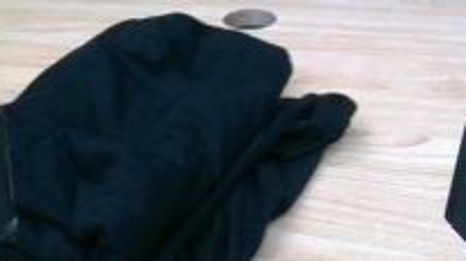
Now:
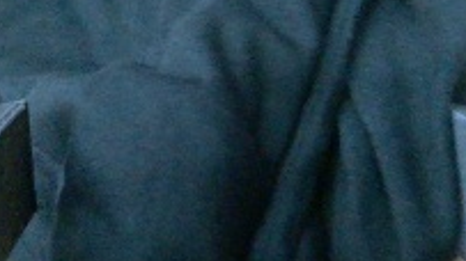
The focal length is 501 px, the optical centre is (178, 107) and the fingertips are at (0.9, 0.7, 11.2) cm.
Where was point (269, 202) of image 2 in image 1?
[180, 228]
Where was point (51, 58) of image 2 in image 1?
[74, 125]
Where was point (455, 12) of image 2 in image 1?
[271, 191]
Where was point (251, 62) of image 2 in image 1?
[196, 171]
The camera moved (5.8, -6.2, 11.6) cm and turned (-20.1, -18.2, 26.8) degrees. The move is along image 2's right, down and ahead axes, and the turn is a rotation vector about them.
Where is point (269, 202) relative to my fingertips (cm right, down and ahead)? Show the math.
In image 1: (180, 228)
Lens distortion: small
With the camera's turn undone = (180, 228) rotated by (20.1, 18.2, -26.8) degrees = (355, 3)
Shift in y = 3 − 202 = -199 px
Pixels from centre = 3 − 107 = -104 px
Depth = (focal length × move down − pixels from centre × move ahead) / shift = (501 × (-6.2) − (-104) × 11.6) / (-199) = (-3106.2 − (-1206.4)) / (-199) = -1899.8 / (-199) = 9.5 cm
Right of the camera = (x − centre x) × depth / focal length = (269 − 178) × 9.5 / 501 = 1.7 cm
Down from the camera = (y − centre y) × depth / focal length = (202 − 107) × 9.5 / 501 = 1.8 cm
Offset = (right, down, depth) − fingertips = (1.7, 1.8, 9.5) − (0.9, 0.7, 11.2) = (0.8, 1.1, -1.7) cm
Between the fingers? yes
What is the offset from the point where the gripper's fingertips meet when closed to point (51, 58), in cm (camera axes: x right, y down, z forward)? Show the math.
In image 1: (74, 125)
Lens distortion: small
With the camera's turn undone = (74, 125) rotated by (20.1, 18.2, -26.8) degrees = (207, -40)
Shift in x = 207 − 51 = 156 px
Pixels from centre = 207 − 178 = 29 px
Depth = (focal length × move right − pixels from centre × move ahead) / shift = (501 × 5.8 − 29 × 11.6) / 156 = (2905.8 − 336.4) / 156 = 2569.4 / 156 = 16.5 cm
Right of the camera = (x − centre x) × depth / focal length = (51 − 178) × 16.5 / 501 = -4.2 cm
Down from the camera = (y − centre y) × depth / focal length = (58 − 107) × 16.5 / 501 = -1.6 cm
Offset = (right, down, depth) − fingertips = (-4.2, -1.6, 16.5) − (0.9, 0.7, 11.2) = (-5.1, -2.3, 5.3) cm
Between the fingers? no
